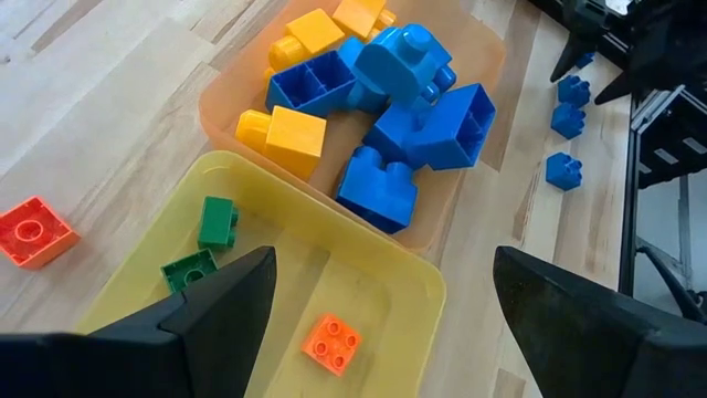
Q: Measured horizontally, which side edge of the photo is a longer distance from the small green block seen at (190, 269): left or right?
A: right
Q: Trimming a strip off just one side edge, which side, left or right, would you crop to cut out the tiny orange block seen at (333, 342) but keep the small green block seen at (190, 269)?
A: right
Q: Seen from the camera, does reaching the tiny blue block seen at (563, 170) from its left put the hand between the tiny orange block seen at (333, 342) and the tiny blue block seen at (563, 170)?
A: yes
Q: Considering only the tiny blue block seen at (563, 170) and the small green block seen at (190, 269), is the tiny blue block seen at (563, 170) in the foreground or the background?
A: the background
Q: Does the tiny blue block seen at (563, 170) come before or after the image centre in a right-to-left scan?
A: before
